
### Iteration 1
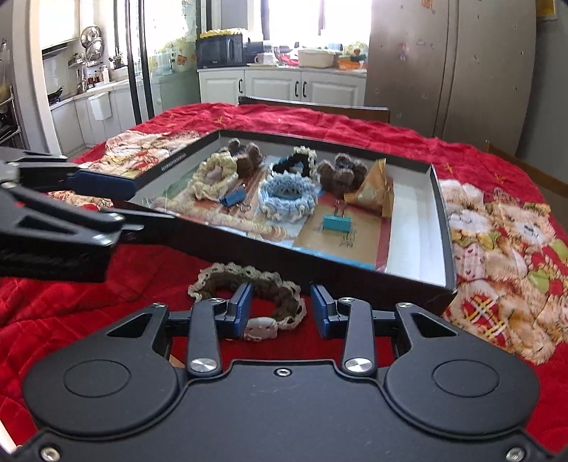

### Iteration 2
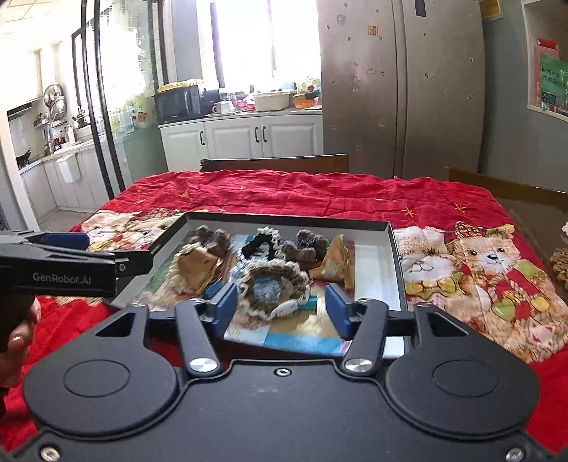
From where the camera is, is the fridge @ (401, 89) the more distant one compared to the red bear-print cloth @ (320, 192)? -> Yes.
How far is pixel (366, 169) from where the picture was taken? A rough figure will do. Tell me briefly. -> It's about 136 centimeters away.
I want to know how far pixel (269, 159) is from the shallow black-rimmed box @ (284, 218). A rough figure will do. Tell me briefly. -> Approximately 46 centimeters.
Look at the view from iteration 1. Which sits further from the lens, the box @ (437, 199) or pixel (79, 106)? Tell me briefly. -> Pixel (79, 106), it's more distant.
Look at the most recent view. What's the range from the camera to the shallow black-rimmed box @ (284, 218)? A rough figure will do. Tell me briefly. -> Looks like 38 centimeters.
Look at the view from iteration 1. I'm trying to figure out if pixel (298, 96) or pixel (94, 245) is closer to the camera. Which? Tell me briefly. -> Pixel (94, 245) is in front.
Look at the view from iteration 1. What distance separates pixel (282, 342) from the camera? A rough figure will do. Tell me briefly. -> I'd say 16 centimeters.
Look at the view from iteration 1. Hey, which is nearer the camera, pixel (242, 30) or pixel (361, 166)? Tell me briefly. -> Pixel (361, 166) is the nearer one.
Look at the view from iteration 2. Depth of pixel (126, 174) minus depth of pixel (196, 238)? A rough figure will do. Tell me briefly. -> It's 153 centimeters farther away.
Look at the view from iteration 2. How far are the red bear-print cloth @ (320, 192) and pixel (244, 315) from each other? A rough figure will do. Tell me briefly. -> ~32 centimeters
